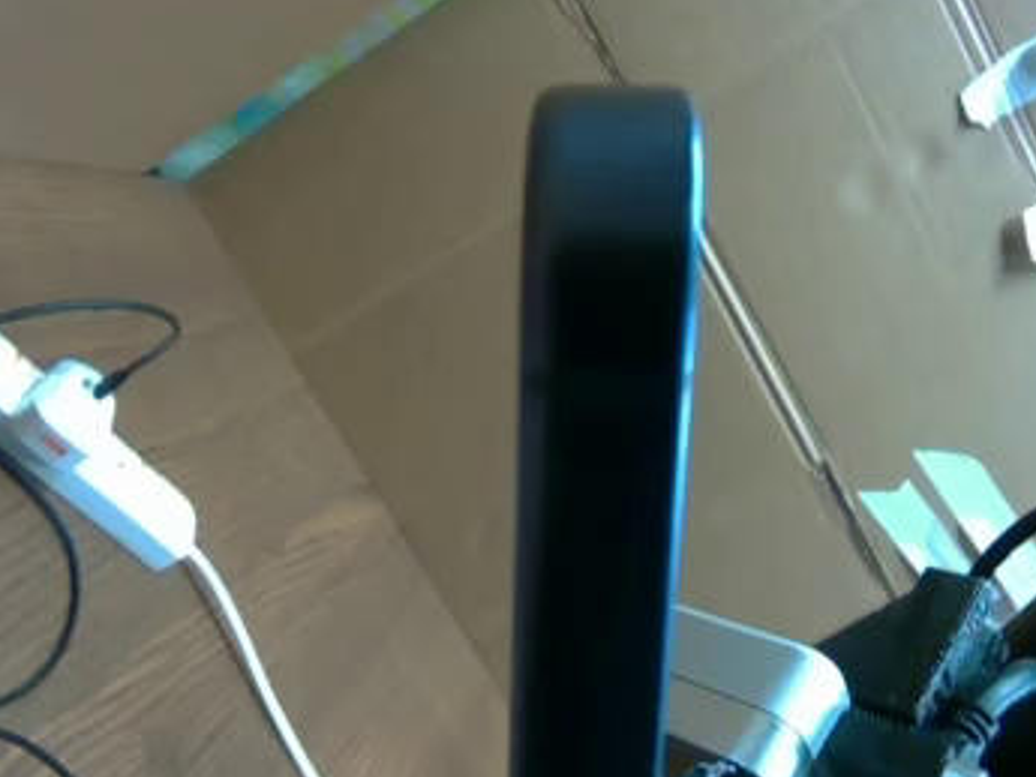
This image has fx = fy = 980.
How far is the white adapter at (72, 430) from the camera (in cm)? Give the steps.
Real size ≈ 6.3 cm
Opposite edges: (37, 475), (98, 397)
Size in the image = √((98 - 37)² + (475 - 397)²) = 99 px
Distance from the camera = focal length × real size / size in the image = 980 × 6.3 / 99 = 62.4 cm
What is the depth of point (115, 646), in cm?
60.9
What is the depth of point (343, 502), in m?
1.004
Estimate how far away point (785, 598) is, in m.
1.063
